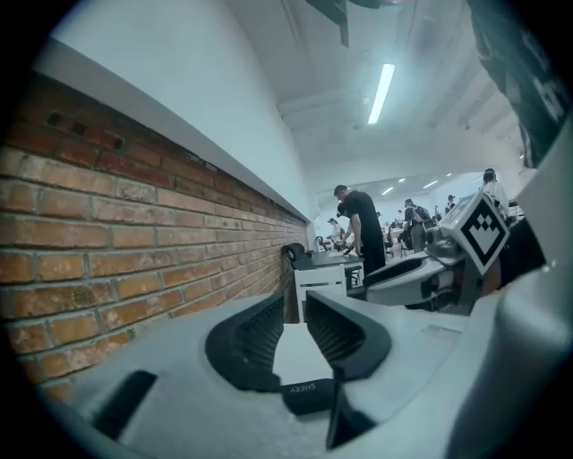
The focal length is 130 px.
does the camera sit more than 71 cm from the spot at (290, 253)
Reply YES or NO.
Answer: YES.
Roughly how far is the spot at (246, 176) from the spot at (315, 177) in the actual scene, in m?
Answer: 2.724 m.
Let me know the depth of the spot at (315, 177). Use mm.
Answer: 3058 mm.
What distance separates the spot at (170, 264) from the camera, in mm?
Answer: 304 mm.
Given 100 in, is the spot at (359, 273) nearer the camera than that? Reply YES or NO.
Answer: YES.
